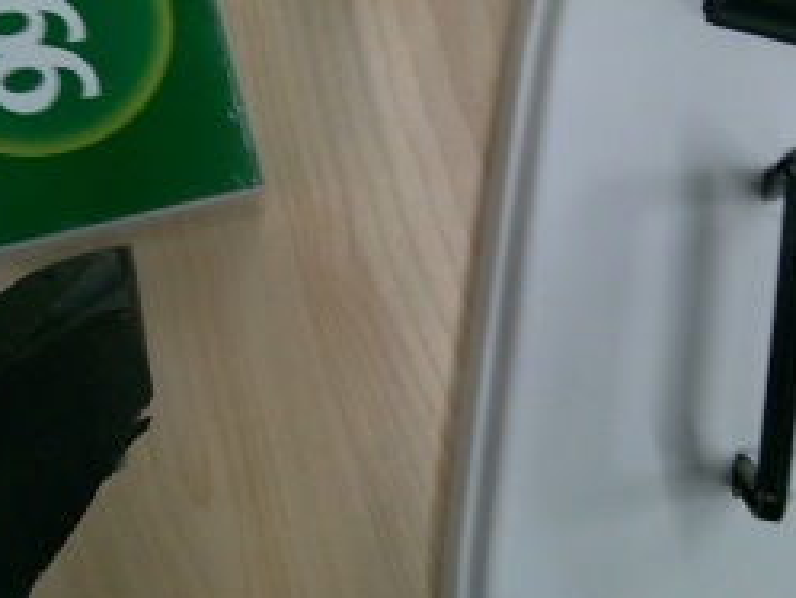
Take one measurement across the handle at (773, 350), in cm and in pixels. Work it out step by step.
True size ≈ 10.1 cm
Opposite edges: (757, 515), (794, 153)
Size in the image = √((794 - 757)² + (515 - 153)²) = 364 px
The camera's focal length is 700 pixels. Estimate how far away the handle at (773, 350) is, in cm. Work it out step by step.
Distance from the camera = focal length × true size / size in the image = 700 × 10.1 / 364 = 19.4 cm
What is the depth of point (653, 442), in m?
0.22
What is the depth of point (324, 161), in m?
0.23
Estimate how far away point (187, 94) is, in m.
0.14
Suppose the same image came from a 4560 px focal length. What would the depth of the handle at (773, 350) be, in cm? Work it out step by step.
Distance from the camera = focal length × true size / size in the image = 4560 × 10.1 / 364 = 126.5 cm
